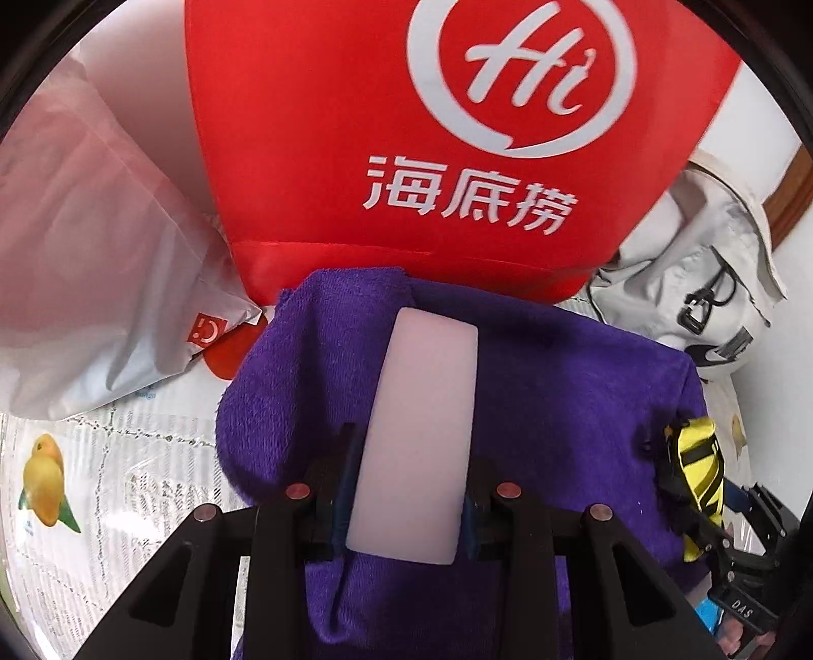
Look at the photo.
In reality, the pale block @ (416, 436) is 0.03 m wide.
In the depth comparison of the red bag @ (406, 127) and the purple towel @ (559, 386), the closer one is the red bag.
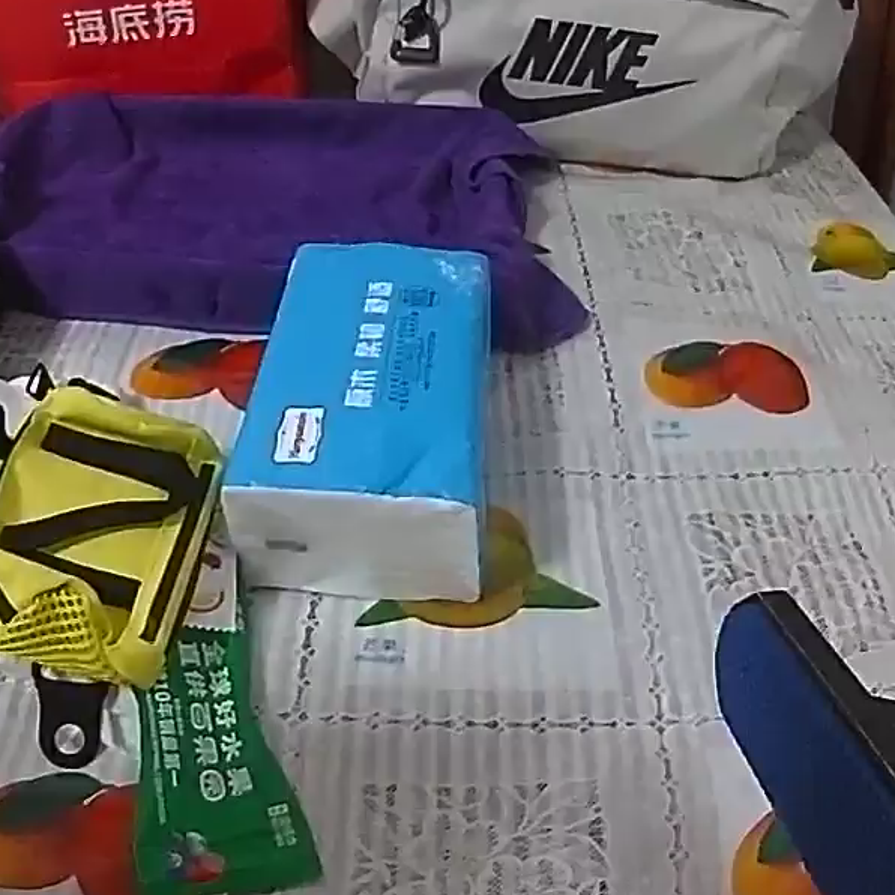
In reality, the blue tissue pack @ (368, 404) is 0.09 m wide.
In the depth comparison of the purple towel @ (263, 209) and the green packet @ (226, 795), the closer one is the green packet.
